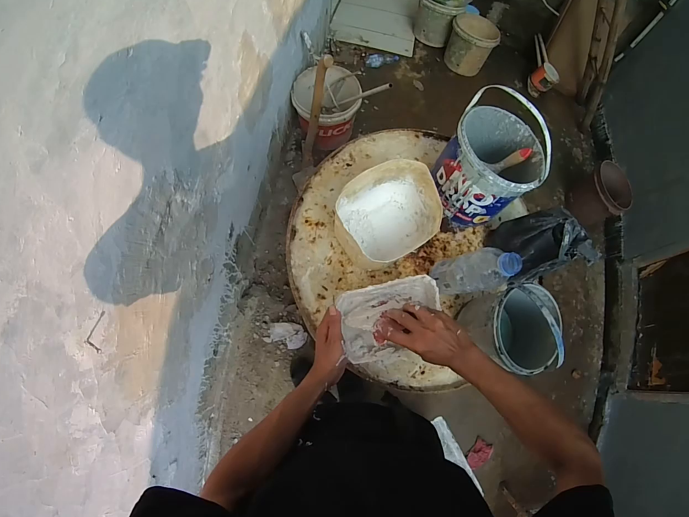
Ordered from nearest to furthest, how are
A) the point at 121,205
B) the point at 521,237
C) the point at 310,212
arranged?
1. the point at 121,205
2. the point at 521,237
3. the point at 310,212

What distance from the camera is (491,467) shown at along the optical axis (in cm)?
141.2

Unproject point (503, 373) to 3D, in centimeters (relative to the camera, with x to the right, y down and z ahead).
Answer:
(21.8, 15.6, 40.7)

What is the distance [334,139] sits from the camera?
1600mm

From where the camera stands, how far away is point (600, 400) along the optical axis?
5.007 ft

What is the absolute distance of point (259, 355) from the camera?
1409mm

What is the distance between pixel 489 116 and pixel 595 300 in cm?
171.9

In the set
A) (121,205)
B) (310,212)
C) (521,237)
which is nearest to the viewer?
(121,205)

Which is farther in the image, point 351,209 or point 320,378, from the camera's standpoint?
point 351,209

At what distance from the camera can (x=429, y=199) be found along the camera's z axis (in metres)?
0.605

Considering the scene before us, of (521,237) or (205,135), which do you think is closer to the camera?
(521,237)

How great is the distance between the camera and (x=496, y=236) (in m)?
0.649

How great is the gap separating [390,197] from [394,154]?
12.0 cm

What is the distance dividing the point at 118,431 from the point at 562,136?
110.01 inches

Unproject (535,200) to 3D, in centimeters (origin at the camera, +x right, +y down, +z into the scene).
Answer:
(114.8, -36.0, 178.3)

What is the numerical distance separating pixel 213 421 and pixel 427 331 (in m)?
1.169

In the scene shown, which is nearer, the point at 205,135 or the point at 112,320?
the point at 112,320

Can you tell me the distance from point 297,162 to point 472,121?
3.834ft

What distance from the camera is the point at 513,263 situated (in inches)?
17.10

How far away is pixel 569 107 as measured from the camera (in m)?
2.031

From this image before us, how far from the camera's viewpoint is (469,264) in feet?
1.621

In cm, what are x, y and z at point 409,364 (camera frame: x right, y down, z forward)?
(12.4, 20.1, 61.4)

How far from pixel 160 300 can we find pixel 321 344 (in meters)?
0.418
